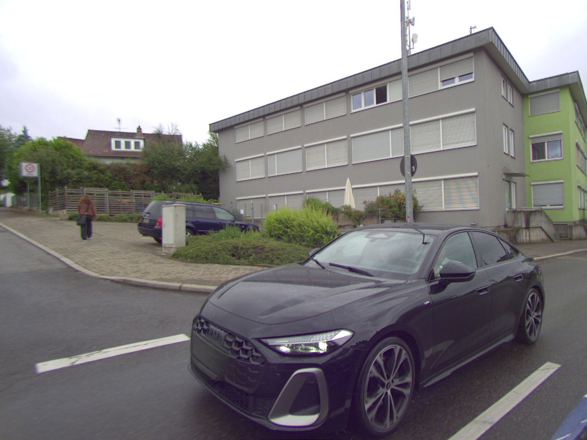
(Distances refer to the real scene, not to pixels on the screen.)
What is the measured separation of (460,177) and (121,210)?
22.2 m

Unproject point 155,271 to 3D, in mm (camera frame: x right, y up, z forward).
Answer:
(-2999, -1090, 8057)

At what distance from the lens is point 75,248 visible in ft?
37.0

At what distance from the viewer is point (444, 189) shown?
64.4 feet

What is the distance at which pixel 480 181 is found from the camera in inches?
723

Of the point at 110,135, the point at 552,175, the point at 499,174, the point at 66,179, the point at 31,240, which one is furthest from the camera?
the point at 110,135

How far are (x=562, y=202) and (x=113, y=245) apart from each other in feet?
88.5

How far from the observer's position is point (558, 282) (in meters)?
8.14

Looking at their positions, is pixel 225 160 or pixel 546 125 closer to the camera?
pixel 546 125

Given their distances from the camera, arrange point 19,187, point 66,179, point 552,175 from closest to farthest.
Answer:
point 552,175 → point 66,179 → point 19,187

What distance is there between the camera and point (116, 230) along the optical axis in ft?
55.3

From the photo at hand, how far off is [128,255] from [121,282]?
3009 millimetres

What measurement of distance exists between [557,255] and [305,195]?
52.0ft

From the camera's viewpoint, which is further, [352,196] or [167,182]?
[167,182]

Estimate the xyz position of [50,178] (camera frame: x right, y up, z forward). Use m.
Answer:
(-16.80, 2.78, 25.72)

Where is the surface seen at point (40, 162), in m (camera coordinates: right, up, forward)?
(-17.65, 3.90, 25.94)

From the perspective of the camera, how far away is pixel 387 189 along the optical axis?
2200 cm

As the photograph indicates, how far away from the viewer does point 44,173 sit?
2488cm

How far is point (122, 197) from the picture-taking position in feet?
95.8

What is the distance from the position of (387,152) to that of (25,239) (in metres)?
18.1

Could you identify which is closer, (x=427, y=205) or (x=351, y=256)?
(x=351, y=256)

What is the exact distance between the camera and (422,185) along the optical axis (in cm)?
2044

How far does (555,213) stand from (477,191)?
10.2 metres
